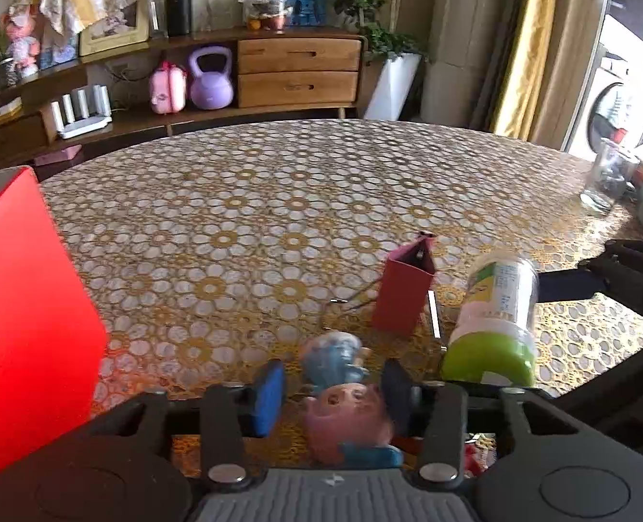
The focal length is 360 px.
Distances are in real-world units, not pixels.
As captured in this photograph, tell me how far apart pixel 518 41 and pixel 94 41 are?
178.6cm

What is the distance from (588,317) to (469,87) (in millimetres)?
1541

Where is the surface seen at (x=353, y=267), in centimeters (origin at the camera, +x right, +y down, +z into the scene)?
(2.0, 0.4, 22.5)

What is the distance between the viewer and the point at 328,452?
116 mm

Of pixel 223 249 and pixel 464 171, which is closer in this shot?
pixel 223 249

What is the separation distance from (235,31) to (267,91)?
320 mm

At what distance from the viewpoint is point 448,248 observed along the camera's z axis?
0.808ft

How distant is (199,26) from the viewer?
131.3 cm

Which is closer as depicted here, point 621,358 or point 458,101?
point 621,358

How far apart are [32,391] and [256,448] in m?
0.097

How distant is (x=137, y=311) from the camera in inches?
7.37

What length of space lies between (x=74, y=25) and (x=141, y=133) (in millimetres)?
660

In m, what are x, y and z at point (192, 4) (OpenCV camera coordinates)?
(-0.580, -1.147, 1.225)

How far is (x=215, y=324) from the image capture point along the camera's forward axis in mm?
186

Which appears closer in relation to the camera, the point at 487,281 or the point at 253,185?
the point at 487,281

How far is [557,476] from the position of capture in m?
0.047

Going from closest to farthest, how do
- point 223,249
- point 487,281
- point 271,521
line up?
point 271,521 < point 487,281 < point 223,249

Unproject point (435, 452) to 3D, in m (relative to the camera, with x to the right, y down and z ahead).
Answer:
(0.023, 0.038, 0.062)

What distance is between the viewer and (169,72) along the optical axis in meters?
1.168

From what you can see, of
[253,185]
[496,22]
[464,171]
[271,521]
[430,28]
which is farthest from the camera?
[430,28]

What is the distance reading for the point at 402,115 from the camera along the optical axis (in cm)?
171.0

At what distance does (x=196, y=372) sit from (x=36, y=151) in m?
1.563

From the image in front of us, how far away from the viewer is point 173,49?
120.3 cm
